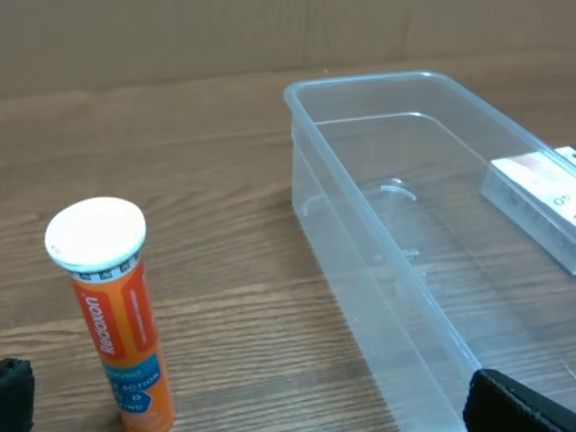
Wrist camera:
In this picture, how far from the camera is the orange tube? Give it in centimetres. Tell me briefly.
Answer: Somewhere near 16 centimeters.
